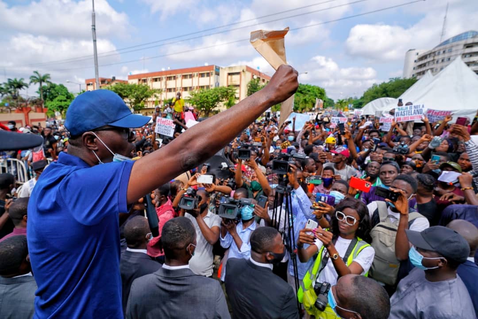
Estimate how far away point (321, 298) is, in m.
1.967
